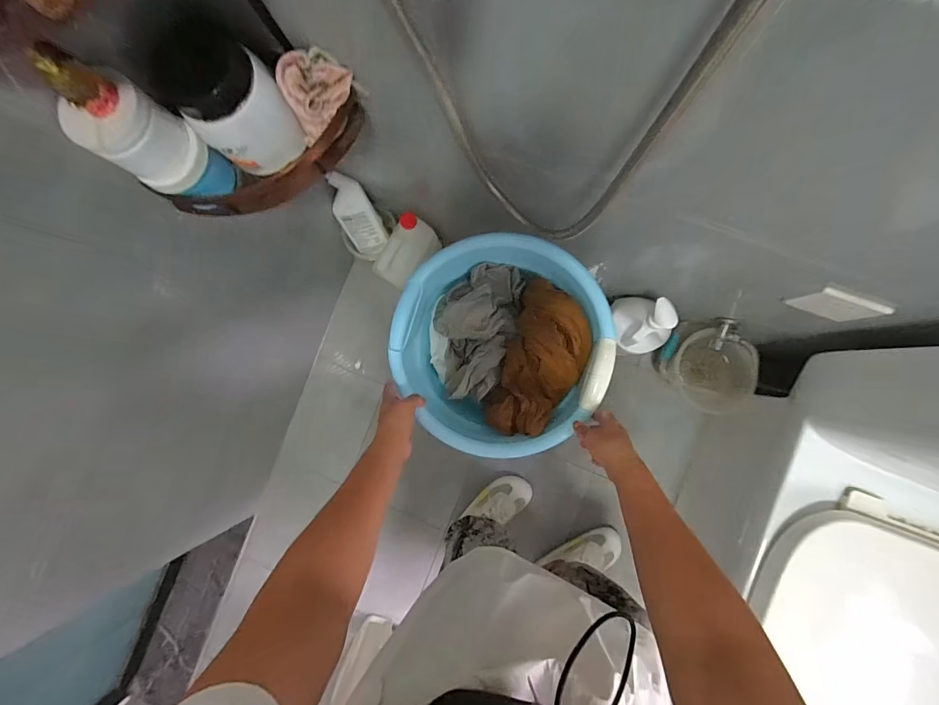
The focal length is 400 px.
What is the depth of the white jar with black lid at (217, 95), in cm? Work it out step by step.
Edges: (160, 28), (294, 162)
Real span ≈ 21.8 cm
Span in pixels = √((294 - 160)² + (162 - 28)²) = 190 px
Depth = focal length × real span / span in pixels = 400 × 21.8 / 190 = 45.9 cm
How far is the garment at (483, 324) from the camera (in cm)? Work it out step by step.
Edges: (496, 263), (450, 399)
Real span ≈ 24.4 cm
Span in pixels = √((496 - 450)² + (399 - 263)²) = 144 px
Depth = focal length × real span / span in pixels = 400 × 24.4 / 144 = 67.8 cm
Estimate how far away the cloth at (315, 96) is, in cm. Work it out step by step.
Edges: (284, 53), (324, 132)
Real span ≈ 10.4 cm
Span in pixels = √((324 - 284)² + (132 - 53)²) = 89 px
Depth = focal length × real span / span in pixels = 400 × 10.4 / 89 = 46.7 cm
